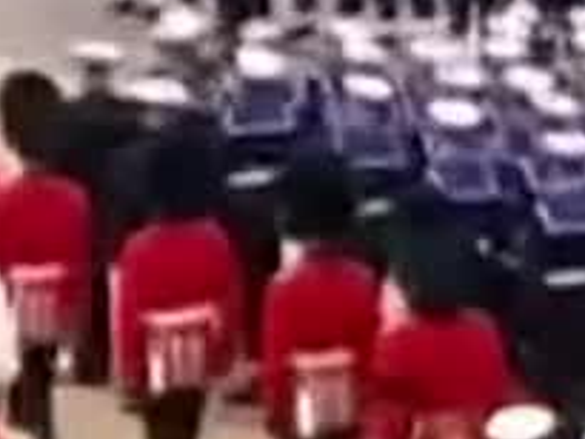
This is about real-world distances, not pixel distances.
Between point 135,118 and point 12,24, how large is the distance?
9577mm

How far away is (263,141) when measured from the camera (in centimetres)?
1598

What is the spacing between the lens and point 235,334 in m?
14.5

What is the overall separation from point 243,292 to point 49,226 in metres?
0.68

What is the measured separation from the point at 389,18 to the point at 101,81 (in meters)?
6.75

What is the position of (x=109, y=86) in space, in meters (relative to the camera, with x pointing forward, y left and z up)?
(16.60, 0.65, 0.47)

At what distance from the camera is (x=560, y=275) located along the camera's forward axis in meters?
14.4

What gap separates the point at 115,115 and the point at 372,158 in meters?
1.09

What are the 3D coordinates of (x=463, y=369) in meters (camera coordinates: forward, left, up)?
(12.83, -0.47, -0.41)

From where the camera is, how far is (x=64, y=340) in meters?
15.2

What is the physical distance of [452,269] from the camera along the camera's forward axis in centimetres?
1349

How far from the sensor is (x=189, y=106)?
16.4 meters

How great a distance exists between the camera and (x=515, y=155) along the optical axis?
15.2m

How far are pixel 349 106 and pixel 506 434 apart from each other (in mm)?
4485

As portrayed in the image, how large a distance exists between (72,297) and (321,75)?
1913 millimetres

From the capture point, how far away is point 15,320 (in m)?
14.1

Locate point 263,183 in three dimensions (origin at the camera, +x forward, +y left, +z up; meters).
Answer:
(15.60, 0.10, 0.12)

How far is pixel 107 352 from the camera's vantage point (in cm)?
1612
